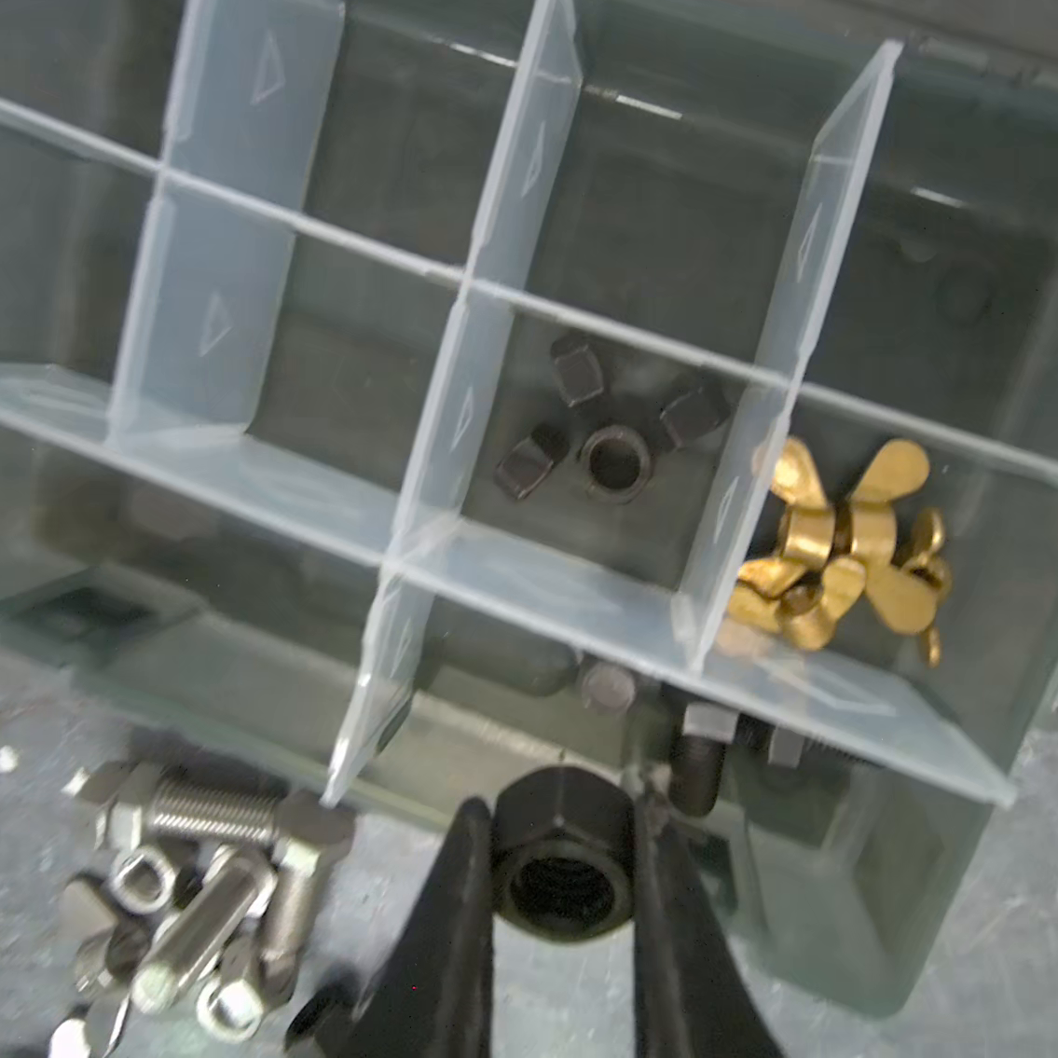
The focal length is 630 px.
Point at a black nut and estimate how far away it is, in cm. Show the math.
Position in the image: (565, 850)
Edge pixels: (563, 767), (563, 941)
Size in pixels = 941 − 767 = 174 px
Physical size ≈ 2.3 cm
Distance from the camera = focal length × physical size / size in pixels = 630 × 2.3 / 174 = 8.3 cm
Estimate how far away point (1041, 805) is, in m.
0.193
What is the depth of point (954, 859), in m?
0.151
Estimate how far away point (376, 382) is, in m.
0.198
